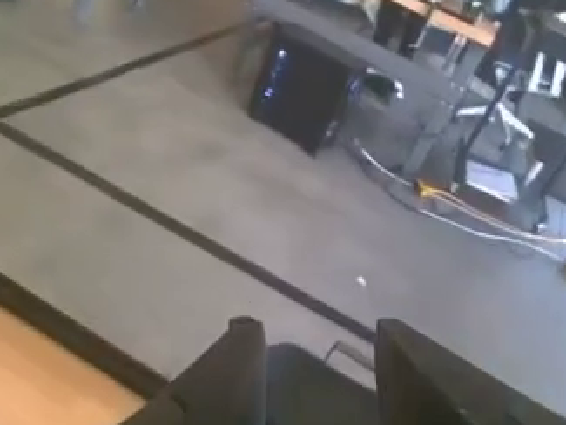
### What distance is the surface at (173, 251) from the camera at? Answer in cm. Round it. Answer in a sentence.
The depth of the surface at (173, 251) is 201 centimeters.

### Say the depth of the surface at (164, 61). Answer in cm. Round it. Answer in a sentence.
In camera coordinates, the surface at (164, 61) has a depth of 327 centimeters.

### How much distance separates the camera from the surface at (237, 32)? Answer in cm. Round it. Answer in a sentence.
The surface at (237, 32) lies at roughly 410 centimeters from the camera.

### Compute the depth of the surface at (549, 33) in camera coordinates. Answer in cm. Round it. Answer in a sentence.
In camera coordinates, the surface at (549, 33) has a depth of 280 centimeters.

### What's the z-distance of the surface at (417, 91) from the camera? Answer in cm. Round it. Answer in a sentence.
Measured from the camera, the surface at (417, 91) is 306 centimeters away.

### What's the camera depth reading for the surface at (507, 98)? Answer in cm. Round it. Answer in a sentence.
The surface at (507, 98) sits 341 centimeters from the camera.

